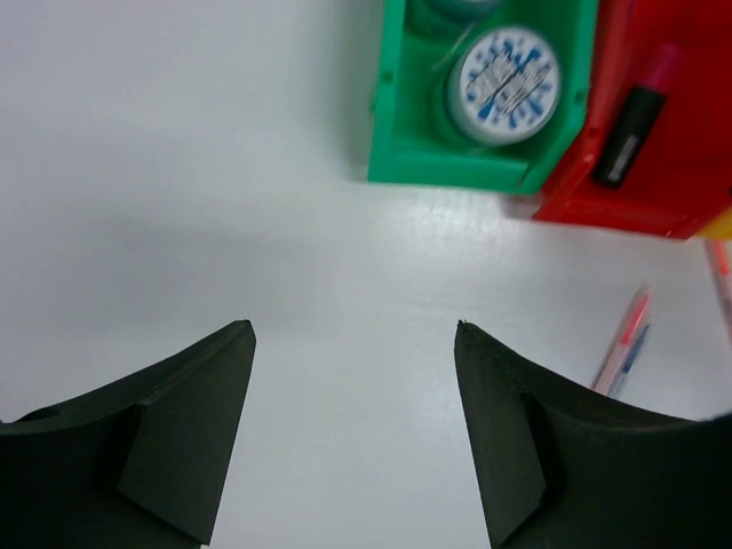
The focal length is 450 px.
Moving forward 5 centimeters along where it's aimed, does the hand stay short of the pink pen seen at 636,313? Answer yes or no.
Yes.
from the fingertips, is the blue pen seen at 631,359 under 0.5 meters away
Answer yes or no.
Yes.
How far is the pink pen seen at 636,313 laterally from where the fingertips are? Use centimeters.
22.8 centimeters right.
